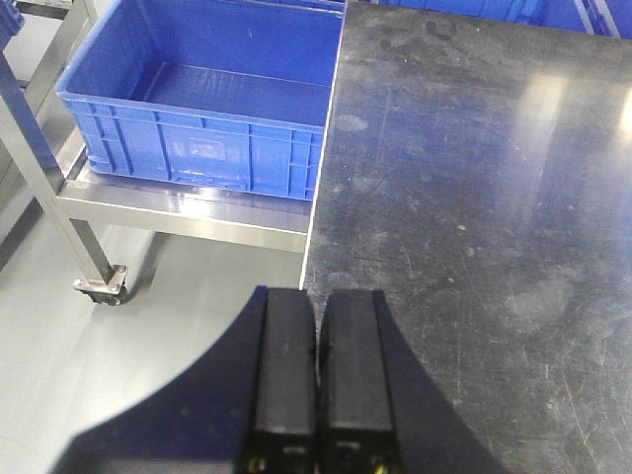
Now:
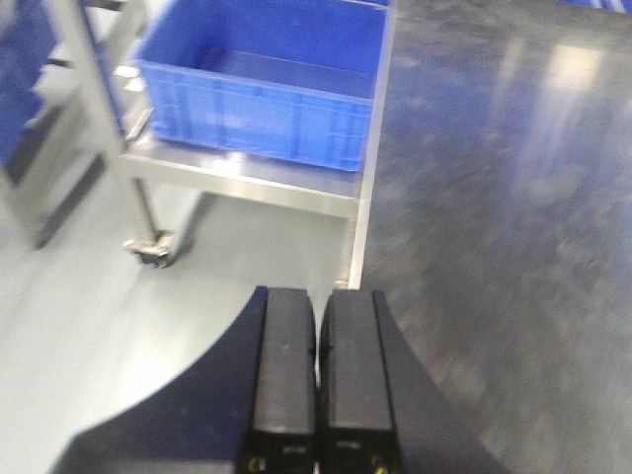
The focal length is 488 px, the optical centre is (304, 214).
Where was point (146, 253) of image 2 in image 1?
[97, 292]
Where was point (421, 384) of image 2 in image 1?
on the gripper
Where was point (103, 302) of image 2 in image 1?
[56, 346]
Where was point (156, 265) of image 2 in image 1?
[109, 303]
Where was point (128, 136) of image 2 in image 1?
[65, 173]
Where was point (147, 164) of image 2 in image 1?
[89, 204]
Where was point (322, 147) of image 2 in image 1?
[282, 178]
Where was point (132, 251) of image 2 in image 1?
[82, 291]
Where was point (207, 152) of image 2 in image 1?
[154, 187]
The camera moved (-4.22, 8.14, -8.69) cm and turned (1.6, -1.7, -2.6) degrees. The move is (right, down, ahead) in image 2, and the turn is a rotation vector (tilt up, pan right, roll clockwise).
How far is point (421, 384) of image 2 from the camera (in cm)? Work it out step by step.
Match in image 1: it moves with the camera, so can't triangulate
Depth by eye ≈ 8.6 cm
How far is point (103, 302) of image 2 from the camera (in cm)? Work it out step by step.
Match in image 1: (56, 346)
Lens distortion: small
Corrected for the turn = (56, 346) rotated by (-1.6, 1.7, 2.6) degrees = (66, 348)
Shift in y = 348 - 302 = 46 px
Pixels from centre = 348 - 214 = 134 px
Depth = (focal length * move down - pixels from centre * move ahead) / shift = (488 * 8.14 - 134 * (-8.69)) / 46 = (3972.32 - (-1164.46)) / 46 = 5136.78 / 46 = 111.7 cm
